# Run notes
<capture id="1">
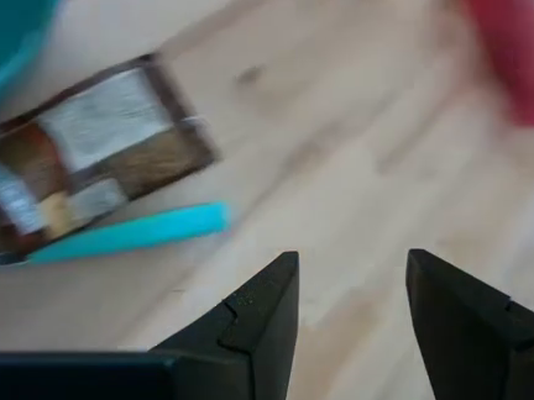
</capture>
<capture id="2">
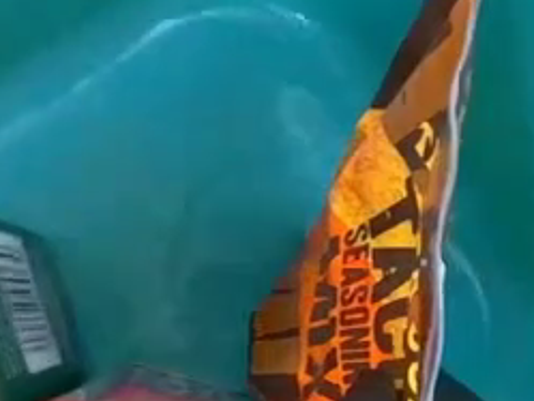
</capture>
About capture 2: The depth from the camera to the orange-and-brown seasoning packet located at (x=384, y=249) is 10.5 cm.
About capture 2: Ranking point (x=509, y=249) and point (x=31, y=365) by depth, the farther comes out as point (x=509, y=249).
